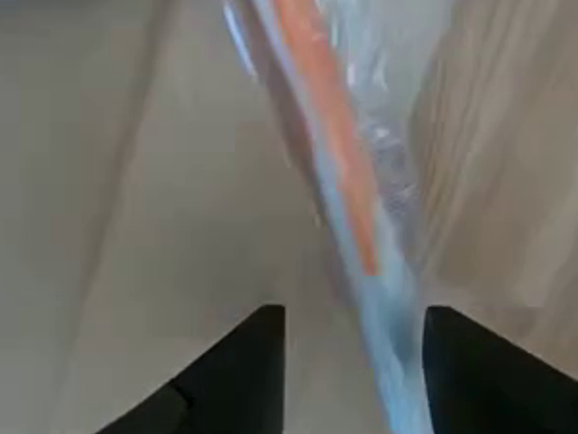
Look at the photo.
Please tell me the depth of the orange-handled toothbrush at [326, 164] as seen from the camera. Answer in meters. Roughly 0.108 m
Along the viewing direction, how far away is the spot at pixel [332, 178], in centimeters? Roughly 10.9 cm
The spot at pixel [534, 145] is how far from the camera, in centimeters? Roughly 11.7 cm
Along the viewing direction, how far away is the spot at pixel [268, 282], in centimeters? Roughly 11.1 cm
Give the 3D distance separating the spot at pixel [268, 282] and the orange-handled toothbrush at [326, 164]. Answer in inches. Roughly 0.9 in
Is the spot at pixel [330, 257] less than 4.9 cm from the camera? No
